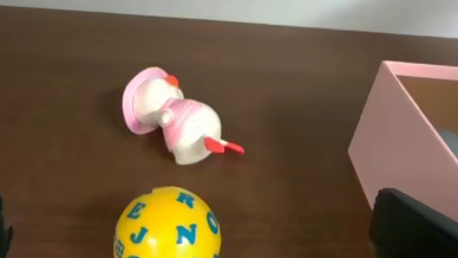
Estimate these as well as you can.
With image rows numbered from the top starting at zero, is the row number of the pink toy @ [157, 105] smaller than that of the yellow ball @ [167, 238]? yes
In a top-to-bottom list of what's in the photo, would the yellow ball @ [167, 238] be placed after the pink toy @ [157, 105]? yes
